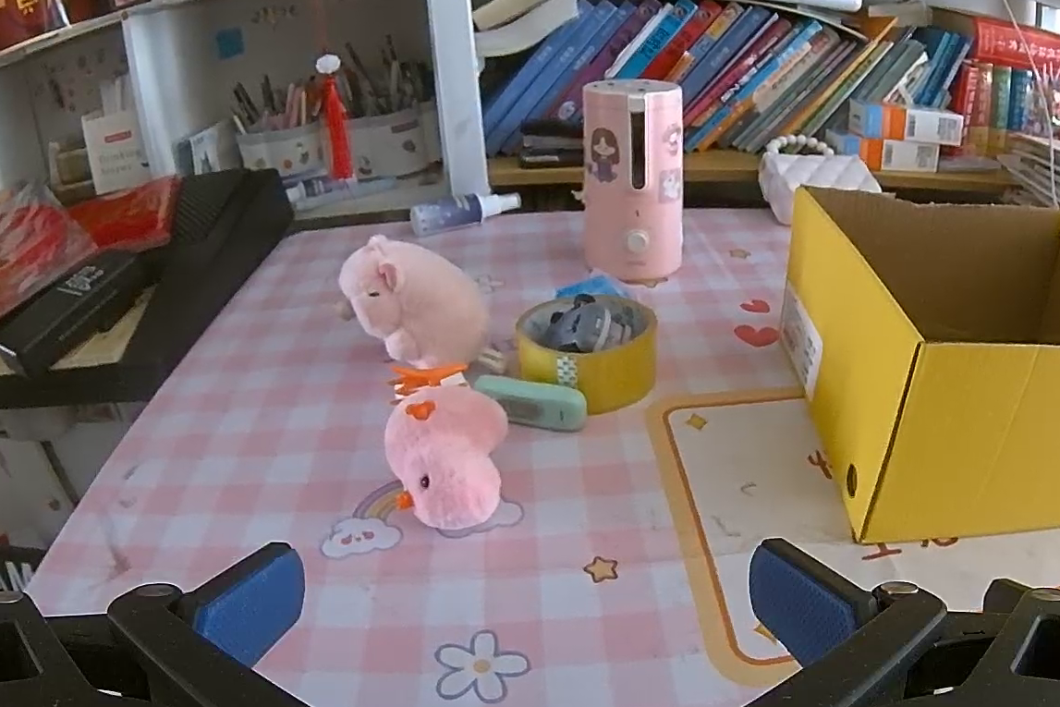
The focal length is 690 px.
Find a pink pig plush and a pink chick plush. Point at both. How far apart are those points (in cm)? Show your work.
Pink pig plush: pixel (417, 310), depth ~ 43.5 cm
Pink chick plush: pixel (446, 460), depth ~ 33.5 cm
Gap across the image ~ 9.0 cm
Depth gap = 43.5 - 33.5 = 10.0 cm
Total distance = sqrt(gap across the image**2 + depth gap**2) = sqrt(9.0**2 + 10.0**2) = 13.5 cm
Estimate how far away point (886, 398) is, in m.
0.292
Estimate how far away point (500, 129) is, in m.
0.789
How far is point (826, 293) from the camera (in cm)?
38.2
